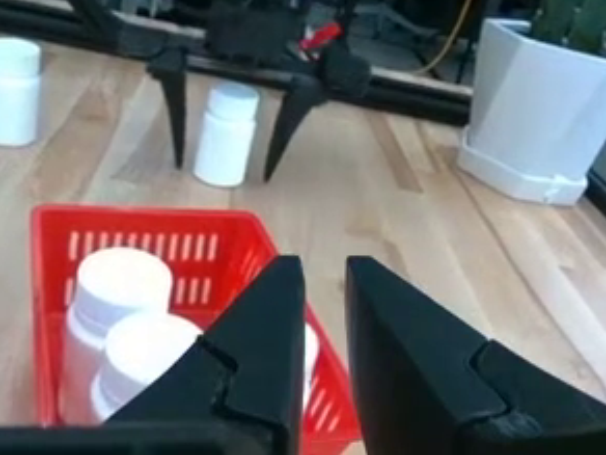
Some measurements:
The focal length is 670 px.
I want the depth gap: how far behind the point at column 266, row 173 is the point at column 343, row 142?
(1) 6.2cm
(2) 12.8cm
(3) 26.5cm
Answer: (2) 12.8cm
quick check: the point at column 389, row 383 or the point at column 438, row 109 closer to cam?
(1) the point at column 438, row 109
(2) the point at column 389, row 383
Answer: (2) the point at column 389, row 383
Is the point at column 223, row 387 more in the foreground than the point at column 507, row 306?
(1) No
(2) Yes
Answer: (2) Yes
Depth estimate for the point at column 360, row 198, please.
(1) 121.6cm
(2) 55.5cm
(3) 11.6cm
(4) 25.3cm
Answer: (2) 55.5cm
